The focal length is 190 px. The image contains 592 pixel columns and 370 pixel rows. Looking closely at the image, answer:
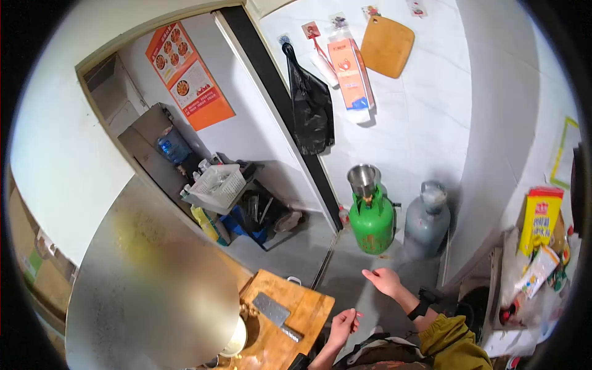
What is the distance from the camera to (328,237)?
5.722ft

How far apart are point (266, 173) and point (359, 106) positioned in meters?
1.163

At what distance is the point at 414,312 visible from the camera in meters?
0.301

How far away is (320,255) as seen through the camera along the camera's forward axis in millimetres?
1634

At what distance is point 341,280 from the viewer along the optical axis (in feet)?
4.588

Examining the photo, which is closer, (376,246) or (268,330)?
(268,330)

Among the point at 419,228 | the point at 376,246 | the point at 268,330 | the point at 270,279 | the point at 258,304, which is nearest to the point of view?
the point at 268,330

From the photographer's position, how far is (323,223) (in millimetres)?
1849

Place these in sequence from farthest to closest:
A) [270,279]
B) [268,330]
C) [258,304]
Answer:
[270,279] > [258,304] > [268,330]

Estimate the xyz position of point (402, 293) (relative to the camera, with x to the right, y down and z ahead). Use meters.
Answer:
(0.253, 0.248, 0.356)

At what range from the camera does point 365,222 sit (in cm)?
119.4

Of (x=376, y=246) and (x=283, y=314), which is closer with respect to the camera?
(x=283, y=314)

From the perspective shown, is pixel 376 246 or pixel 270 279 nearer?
pixel 270 279

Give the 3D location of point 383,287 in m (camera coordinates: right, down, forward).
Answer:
(0.213, 0.238, 0.392)

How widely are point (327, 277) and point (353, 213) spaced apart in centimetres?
63.4

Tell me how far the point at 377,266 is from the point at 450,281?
0.645 m

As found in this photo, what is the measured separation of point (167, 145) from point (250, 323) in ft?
6.803

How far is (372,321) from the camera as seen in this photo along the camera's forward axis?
102.0cm

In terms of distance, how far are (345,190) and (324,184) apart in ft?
0.685

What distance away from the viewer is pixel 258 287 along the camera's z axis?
2.655 feet

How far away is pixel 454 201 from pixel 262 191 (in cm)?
176.5

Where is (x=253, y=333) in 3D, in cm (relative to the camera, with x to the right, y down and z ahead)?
(-19.3, 61.9, 63.7)

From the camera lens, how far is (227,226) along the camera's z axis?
224.5cm
